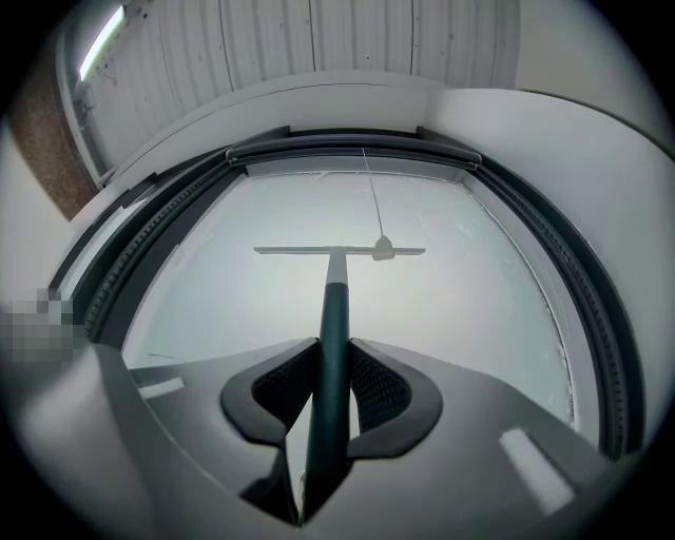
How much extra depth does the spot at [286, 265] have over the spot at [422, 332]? 0.068m
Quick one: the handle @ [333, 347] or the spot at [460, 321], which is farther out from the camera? the spot at [460, 321]
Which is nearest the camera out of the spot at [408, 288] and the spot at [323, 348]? the spot at [323, 348]
